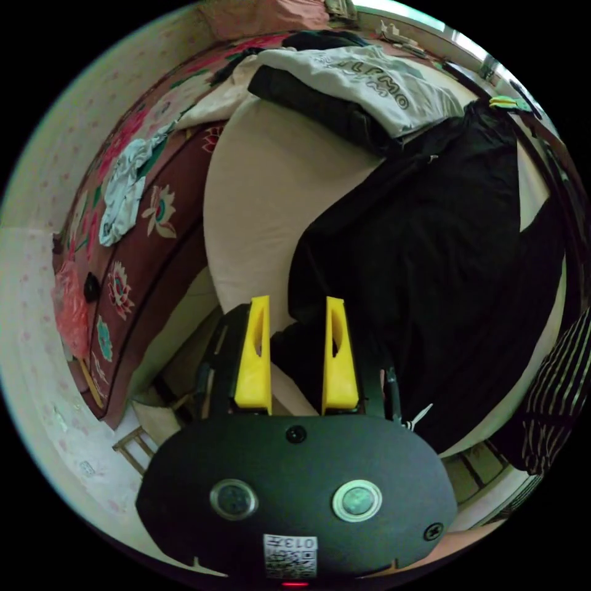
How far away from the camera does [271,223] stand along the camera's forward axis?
0.23 meters

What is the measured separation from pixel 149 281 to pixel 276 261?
0.42 meters

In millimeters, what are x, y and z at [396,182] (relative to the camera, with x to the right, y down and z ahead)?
(139, -167, 188)

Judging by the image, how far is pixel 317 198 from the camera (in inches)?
8.69

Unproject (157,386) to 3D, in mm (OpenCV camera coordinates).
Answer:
(-1474, 898, 1307)

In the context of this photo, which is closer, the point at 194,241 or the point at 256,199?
the point at 256,199

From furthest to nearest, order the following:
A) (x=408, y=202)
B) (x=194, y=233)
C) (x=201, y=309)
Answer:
(x=201, y=309), (x=194, y=233), (x=408, y=202)

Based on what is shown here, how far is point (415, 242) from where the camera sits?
194 mm

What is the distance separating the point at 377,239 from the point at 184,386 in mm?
1889

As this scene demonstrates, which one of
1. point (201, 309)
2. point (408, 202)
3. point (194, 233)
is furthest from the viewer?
point (201, 309)

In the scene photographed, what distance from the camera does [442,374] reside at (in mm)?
192

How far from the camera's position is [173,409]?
836 millimetres

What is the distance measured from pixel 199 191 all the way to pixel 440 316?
1.737 feet

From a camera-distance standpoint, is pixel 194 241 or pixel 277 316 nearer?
pixel 277 316

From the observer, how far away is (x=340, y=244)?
0.21 metres

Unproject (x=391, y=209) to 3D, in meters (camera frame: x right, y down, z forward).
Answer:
(0.128, -0.126, 0.199)

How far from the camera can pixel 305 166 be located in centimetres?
21.8

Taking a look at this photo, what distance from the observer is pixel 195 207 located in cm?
33.1

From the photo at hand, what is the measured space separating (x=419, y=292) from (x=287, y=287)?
0.18 metres

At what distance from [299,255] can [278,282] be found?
0.158 ft

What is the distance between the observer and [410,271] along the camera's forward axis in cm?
19.9

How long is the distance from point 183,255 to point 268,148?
33.9 centimetres

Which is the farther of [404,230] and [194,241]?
[194,241]
